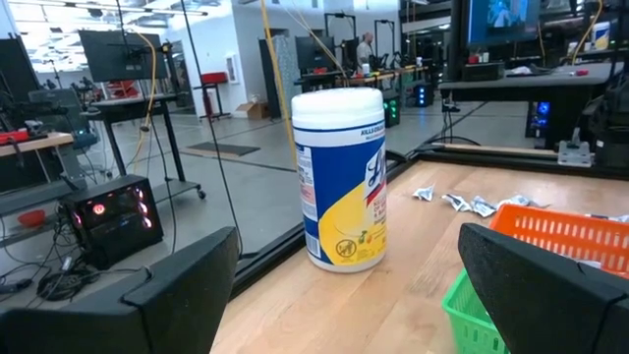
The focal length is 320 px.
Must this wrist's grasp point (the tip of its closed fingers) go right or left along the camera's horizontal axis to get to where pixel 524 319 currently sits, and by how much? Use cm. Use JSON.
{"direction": "right", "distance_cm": 4.1}

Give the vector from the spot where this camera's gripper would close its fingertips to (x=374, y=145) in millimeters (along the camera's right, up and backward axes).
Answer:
(49, 55, -217)

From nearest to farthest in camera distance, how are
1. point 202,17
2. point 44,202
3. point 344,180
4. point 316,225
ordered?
point 344,180 → point 316,225 → point 44,202 → point 202,17

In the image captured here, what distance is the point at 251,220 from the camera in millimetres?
2075

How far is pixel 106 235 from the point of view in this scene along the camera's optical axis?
172.3 cm

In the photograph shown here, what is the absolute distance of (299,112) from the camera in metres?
0.329

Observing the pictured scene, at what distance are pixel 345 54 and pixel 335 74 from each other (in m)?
0.677

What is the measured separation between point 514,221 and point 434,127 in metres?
3.467

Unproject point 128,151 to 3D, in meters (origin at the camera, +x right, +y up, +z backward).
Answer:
(-1.909, 0.285, -3.192)

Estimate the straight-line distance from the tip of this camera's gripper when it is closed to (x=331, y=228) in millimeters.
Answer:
251

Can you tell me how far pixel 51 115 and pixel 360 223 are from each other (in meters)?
1.911

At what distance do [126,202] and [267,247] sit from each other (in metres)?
1.676

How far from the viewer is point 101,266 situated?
1.735 metres

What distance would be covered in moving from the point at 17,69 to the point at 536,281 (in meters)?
2.293

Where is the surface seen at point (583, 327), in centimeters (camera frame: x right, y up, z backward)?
(5.2, -2.9, -6.2)

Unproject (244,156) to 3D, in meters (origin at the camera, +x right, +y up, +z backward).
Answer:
(-0.806, 0.258, -3.519)

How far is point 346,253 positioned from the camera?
371 millimetres

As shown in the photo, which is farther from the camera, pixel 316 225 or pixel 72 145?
pixel 72 145

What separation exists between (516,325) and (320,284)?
313 mm

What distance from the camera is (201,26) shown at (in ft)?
16.659

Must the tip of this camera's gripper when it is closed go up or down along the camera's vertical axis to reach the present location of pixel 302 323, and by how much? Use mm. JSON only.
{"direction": "down", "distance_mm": 126}

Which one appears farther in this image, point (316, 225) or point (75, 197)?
point (75, 197)

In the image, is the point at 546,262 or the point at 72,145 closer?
the point at 546,262

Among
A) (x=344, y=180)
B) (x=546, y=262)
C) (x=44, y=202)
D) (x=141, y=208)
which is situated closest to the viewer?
(x=546, y=262)

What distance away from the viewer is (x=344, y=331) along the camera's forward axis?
0.307 metres

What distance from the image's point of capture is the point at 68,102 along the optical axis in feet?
5.749

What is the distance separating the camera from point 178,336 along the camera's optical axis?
7.1cm
